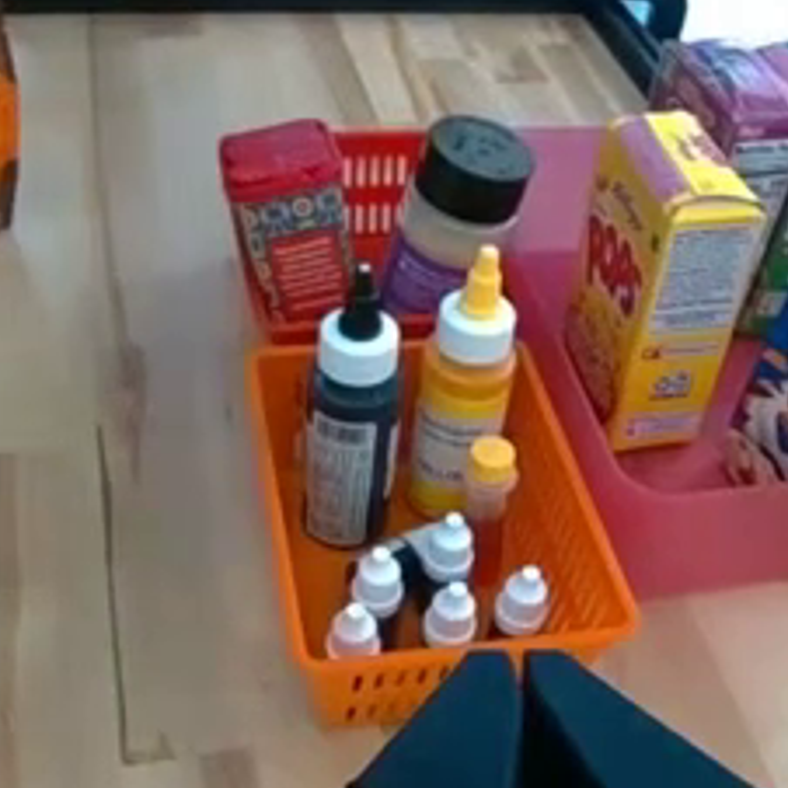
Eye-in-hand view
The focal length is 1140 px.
Give me the longest visible dimension of the jar at pixel (475, 172).
About 7.8cm
Width of the jar at pixel (475, 172) please.
About 4.4cm
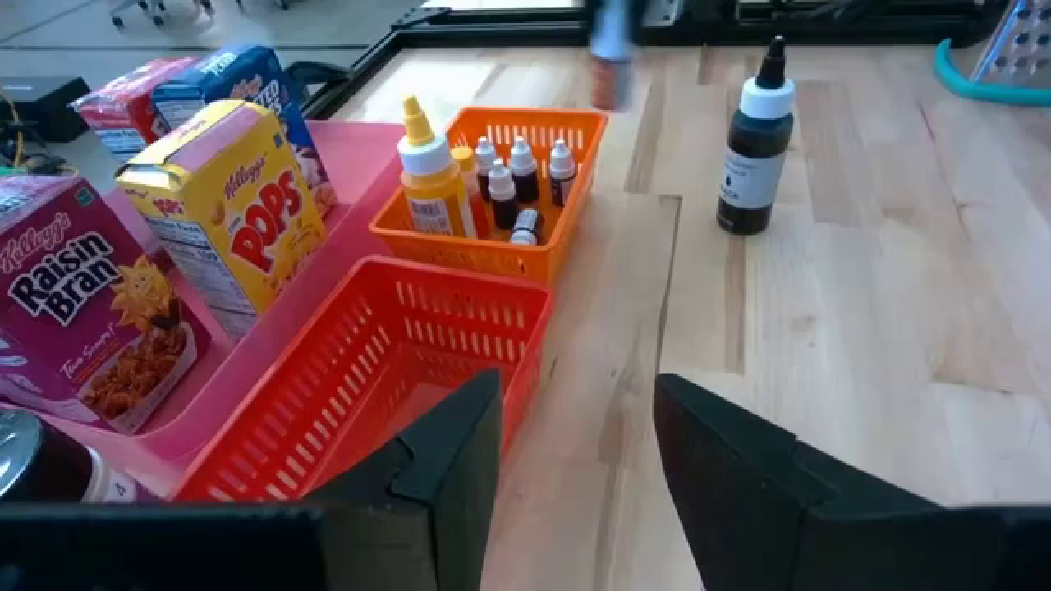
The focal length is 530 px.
Give me the longest visible dimension of the dark bottle at pixel (761, 125).
About 11.8cm
Width of the dark bottle at pixel (761, 125) please.
About 3.3cm
